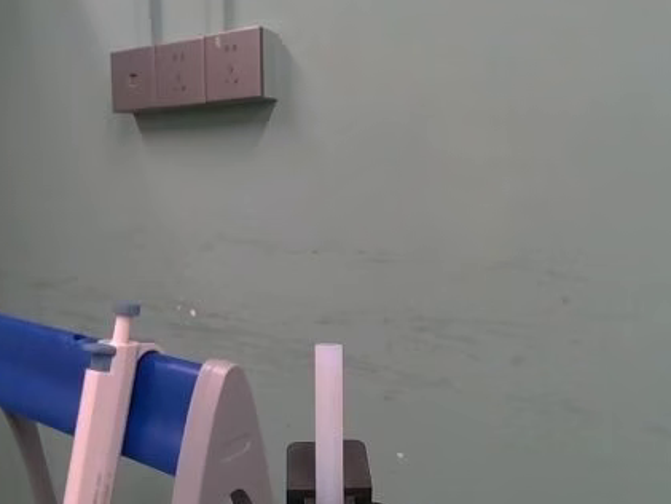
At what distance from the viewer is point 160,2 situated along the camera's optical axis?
86.9 cm

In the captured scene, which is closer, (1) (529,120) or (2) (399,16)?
(1) (529,120)

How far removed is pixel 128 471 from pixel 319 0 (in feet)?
2.46

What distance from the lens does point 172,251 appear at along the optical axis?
901mm

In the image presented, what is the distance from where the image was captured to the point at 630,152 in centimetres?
62.1

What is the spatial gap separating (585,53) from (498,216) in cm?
18.2

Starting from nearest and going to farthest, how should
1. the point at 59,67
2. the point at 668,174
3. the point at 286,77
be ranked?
1. the point at 668,174
2. the point at 286,77
3. the point at 59,67

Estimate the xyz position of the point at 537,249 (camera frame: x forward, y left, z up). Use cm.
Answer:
(66.9, -20.9, 0.3)

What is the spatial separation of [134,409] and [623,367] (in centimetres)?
47.8

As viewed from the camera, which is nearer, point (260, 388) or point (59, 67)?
point (260, 388)

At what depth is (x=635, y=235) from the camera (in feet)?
2.06

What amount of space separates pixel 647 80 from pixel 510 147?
13.8cm

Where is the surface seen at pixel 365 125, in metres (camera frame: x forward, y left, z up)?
(0.743, -0.035, 0.150)

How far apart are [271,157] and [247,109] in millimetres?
74

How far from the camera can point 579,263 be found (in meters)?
0.65

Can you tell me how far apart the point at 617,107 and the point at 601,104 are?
1.5cm

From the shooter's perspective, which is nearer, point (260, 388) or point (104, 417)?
point (104, 417)

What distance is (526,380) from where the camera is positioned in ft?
2.26

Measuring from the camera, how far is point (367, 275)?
0.76m

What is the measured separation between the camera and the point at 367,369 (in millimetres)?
774

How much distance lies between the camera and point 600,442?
2.169ft

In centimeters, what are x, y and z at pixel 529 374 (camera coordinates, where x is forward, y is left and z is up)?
(68.6, -20.5, -12.9)

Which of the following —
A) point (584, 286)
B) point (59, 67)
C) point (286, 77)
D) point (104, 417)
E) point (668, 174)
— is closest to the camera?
point (104, 417)
